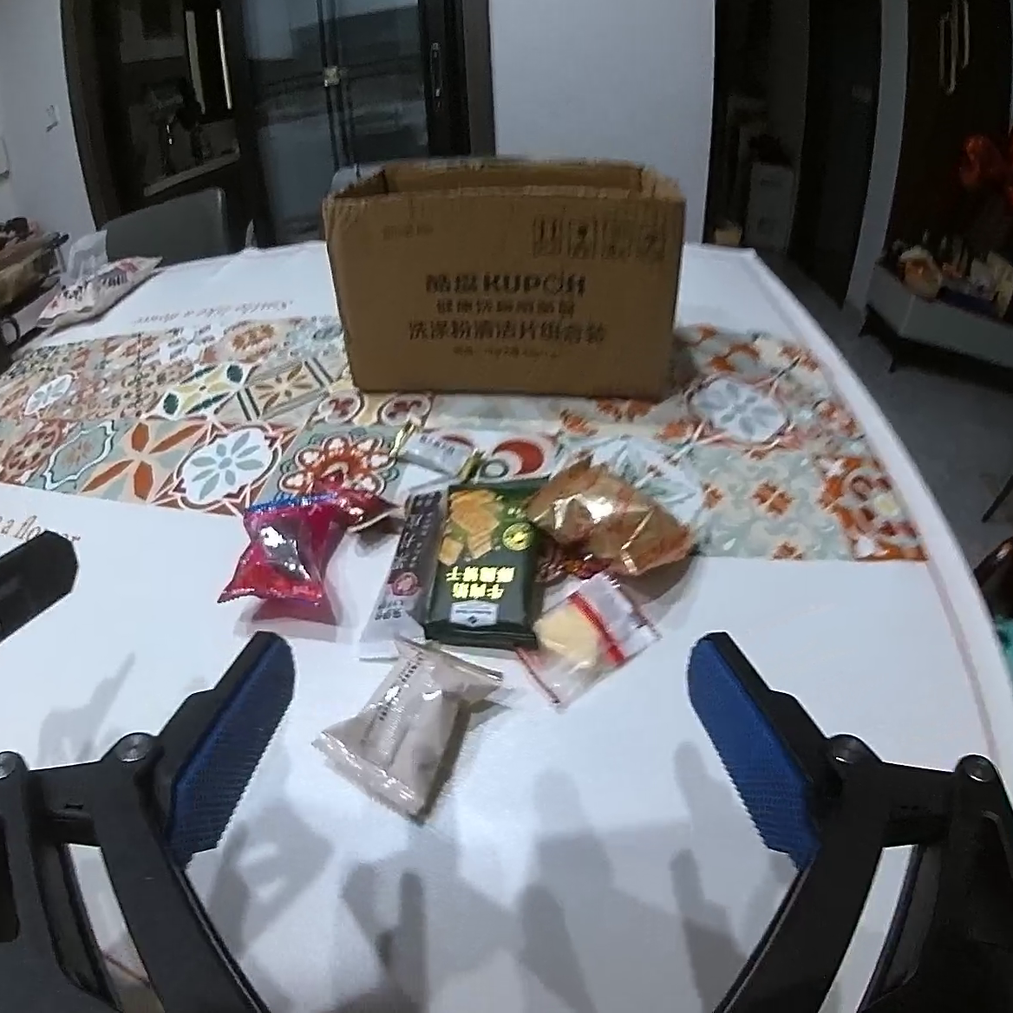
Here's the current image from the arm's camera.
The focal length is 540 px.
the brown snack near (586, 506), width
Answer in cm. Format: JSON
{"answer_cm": 3.8}
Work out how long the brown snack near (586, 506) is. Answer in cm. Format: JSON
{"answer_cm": 7.1}
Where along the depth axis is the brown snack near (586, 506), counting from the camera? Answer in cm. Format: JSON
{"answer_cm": 24.9}
